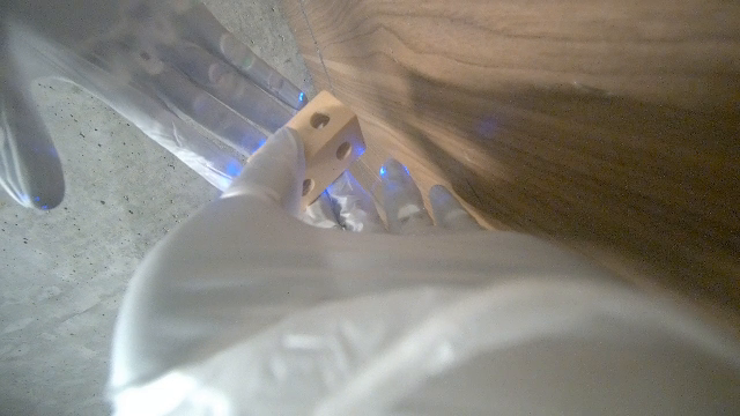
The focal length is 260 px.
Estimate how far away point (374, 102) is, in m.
0.292
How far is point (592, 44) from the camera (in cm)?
7.9
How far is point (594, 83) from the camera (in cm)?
8.3
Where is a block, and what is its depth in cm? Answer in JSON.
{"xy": [324, 146], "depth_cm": 12.2}
